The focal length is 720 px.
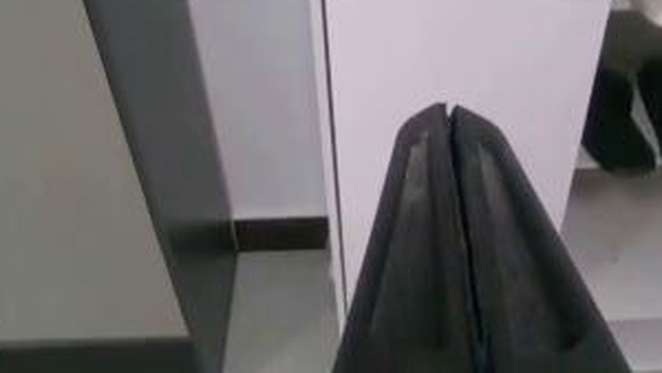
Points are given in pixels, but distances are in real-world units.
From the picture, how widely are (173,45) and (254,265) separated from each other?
1.582ft

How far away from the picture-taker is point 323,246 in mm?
1296

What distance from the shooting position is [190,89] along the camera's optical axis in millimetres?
1008

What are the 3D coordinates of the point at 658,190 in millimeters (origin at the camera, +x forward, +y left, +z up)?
(1150, -533, -8)

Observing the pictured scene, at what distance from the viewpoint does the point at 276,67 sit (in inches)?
42.38

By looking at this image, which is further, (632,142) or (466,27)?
(632,142)

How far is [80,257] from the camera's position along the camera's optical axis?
89.9 cm

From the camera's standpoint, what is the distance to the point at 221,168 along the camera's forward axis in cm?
119.9

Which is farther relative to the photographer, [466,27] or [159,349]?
[159,349]

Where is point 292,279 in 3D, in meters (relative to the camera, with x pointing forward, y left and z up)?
(1.256, 0.065, -0.157)

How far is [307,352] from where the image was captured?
1.171 m

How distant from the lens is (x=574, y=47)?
0.685 metres

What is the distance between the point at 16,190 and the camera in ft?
2.694

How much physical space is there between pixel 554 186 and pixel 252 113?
51.1 centimetres

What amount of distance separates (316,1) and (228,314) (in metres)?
0.688

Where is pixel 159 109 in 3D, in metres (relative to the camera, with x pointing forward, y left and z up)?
(0.853, 0.196, 0.089)

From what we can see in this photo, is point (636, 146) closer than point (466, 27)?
No

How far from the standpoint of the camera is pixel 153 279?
0.925 metres

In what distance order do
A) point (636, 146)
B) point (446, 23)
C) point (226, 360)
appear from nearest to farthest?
point (446, 23) < point (636, 146) < point (226, 360)

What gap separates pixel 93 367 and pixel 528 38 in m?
0.783

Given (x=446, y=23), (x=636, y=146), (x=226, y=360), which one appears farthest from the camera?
(x=226, y=360)

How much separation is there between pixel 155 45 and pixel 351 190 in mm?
277

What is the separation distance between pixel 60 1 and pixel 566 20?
1.494ft
